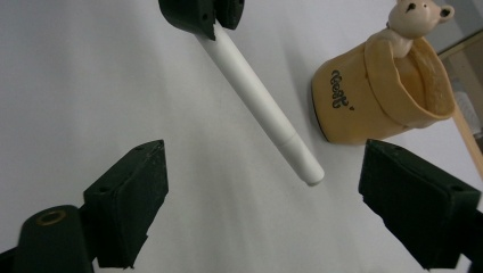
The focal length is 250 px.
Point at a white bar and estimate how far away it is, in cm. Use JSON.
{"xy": [222, 49], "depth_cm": 11.4}
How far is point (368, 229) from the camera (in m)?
0.21
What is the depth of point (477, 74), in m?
1.12
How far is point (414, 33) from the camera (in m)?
0.15
